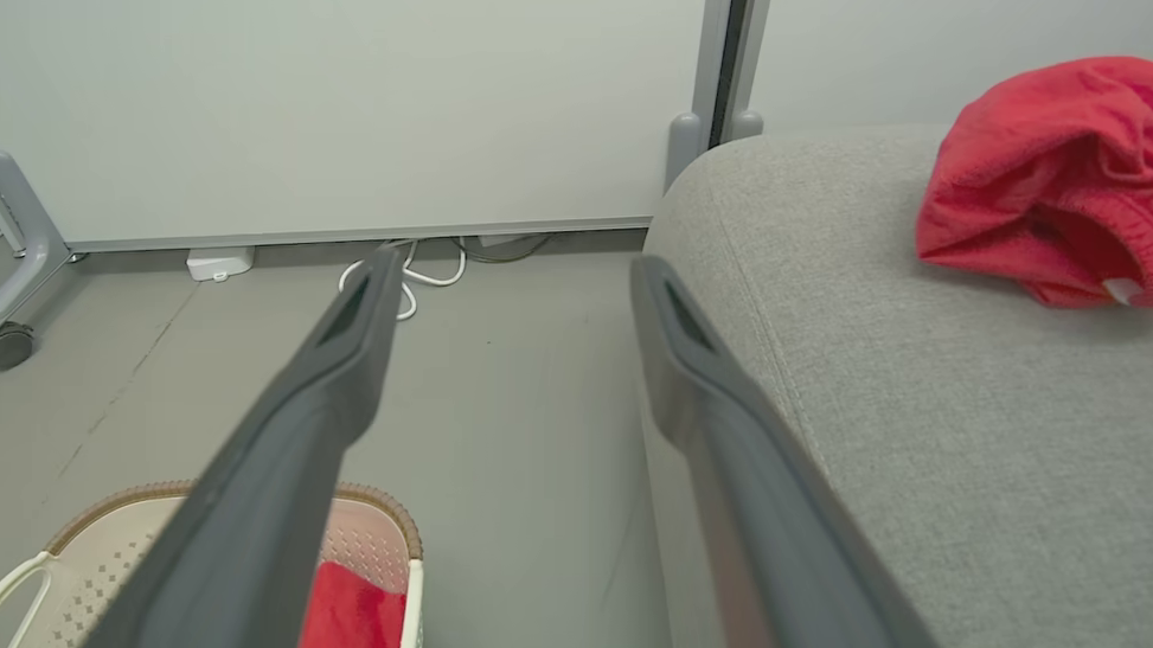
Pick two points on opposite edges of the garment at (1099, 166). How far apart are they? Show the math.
True span ≈ 11.4 cm
Opposite edges: (1099, 58), (1099, 305)
Span in the image = 305 - 58 = 247 px
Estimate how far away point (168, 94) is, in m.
0.739
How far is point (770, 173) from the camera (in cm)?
42.2
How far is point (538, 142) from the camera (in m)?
0.780
